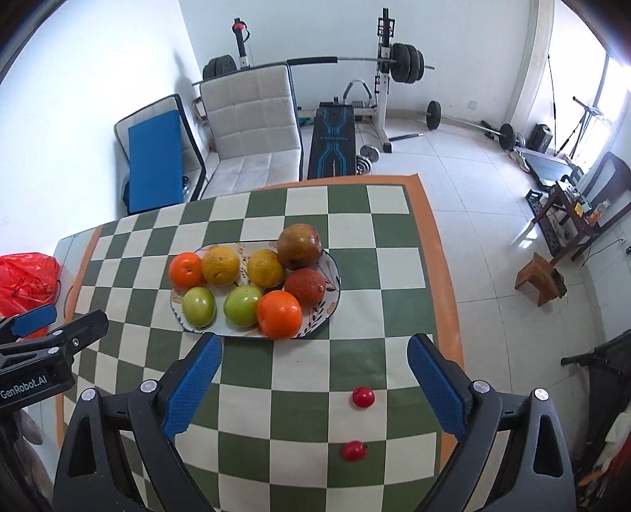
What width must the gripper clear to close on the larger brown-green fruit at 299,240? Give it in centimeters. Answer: ~6.1 centimeters
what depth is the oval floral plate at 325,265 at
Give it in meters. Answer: ~0.370 meters
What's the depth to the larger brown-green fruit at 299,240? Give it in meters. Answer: ~0.323 meters
